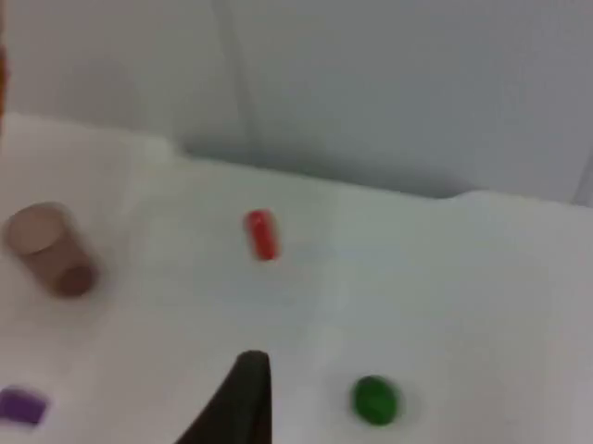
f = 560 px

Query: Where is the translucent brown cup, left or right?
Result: left
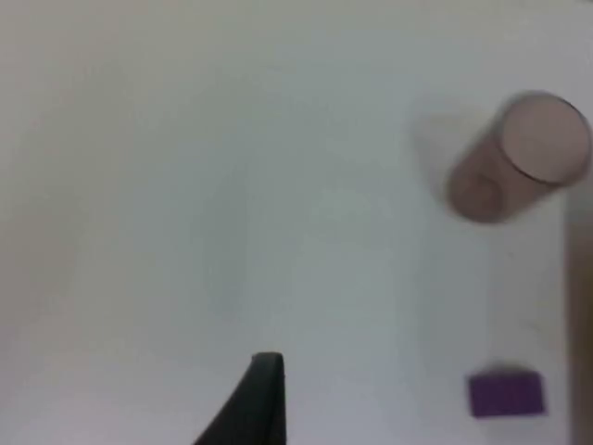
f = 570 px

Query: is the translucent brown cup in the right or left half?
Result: right
